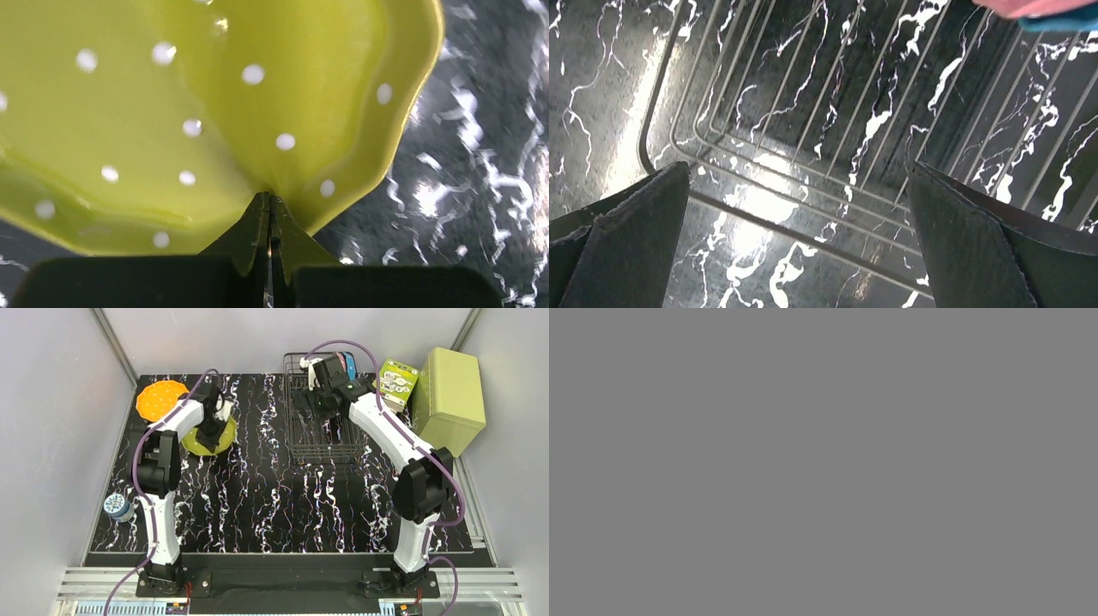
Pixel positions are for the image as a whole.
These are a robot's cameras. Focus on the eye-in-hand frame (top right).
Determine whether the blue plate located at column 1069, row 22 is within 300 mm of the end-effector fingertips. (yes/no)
yes
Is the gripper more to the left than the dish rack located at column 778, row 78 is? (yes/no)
no
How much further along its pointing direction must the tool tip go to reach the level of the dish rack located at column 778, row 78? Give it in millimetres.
about 148 mm
